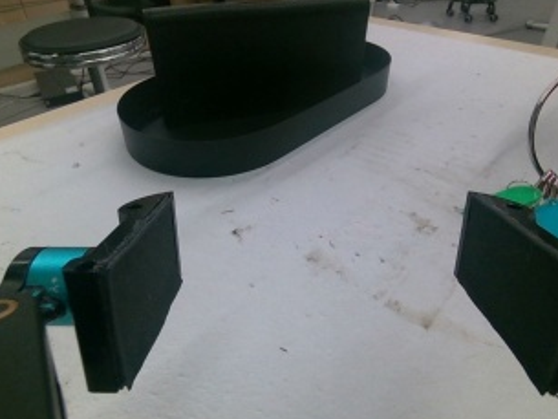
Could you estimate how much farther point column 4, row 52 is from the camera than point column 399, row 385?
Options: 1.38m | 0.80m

1.38m

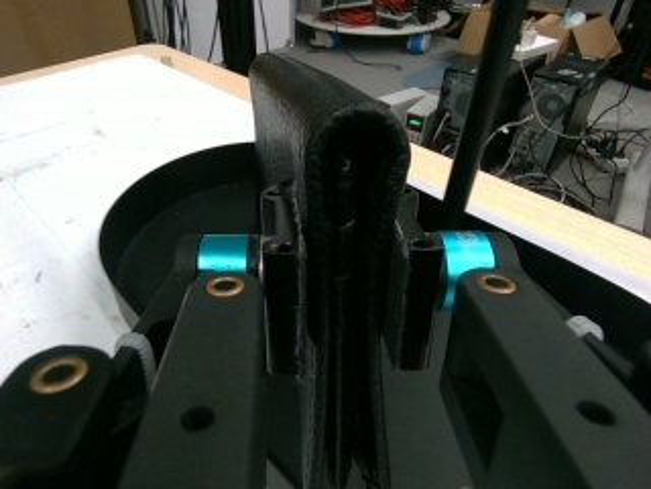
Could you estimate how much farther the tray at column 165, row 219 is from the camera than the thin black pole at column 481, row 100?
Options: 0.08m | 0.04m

0.08m

